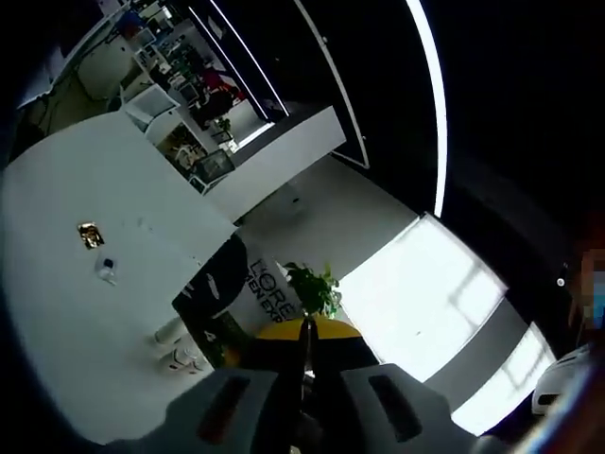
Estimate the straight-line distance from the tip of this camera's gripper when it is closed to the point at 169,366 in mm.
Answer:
333

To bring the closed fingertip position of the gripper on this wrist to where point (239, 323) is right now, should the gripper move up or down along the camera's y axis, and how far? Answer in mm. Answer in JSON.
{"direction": "down", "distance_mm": 29}

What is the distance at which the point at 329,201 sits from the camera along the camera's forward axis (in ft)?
11.383

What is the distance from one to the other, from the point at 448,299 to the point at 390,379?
2606 mm

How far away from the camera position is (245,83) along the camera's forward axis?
165.72 inches

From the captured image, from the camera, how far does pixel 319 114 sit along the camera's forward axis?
2731 mm

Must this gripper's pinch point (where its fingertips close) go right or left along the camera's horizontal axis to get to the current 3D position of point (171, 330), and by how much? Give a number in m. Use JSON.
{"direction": "left", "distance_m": 0.235}

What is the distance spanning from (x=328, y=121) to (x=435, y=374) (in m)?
3.779

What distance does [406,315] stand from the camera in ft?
6.567

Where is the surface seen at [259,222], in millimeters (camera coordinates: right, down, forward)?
(-910, -82, 3823)

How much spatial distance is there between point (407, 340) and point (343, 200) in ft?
7.955

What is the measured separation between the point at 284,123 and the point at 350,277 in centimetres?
260.1

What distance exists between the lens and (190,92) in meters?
2.656

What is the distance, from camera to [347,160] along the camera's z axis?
13.009ft

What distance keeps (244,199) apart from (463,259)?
334.7 centimetres

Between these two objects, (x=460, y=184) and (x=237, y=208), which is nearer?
(x=460, y=184)

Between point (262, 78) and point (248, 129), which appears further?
point (248, 129)

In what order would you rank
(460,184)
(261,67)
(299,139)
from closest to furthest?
1. (460,184)
2. (299,139)
3. (261,67)

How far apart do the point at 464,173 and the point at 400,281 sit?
1.569 meters

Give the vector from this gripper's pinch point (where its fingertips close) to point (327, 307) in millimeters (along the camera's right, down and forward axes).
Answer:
(121, 396, 910)

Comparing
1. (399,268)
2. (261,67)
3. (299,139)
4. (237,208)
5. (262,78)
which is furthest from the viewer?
(262,78)

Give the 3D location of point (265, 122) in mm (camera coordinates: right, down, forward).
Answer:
(-1199, -3053, 5186)

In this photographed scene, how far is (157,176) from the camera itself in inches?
26.70

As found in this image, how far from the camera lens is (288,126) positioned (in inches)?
110.46

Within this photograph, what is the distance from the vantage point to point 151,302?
13.19 inches

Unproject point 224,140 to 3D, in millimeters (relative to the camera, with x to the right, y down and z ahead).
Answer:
(-1537, -1627, 3284)

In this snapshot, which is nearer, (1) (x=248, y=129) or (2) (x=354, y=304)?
(2) (x=354, y=304)
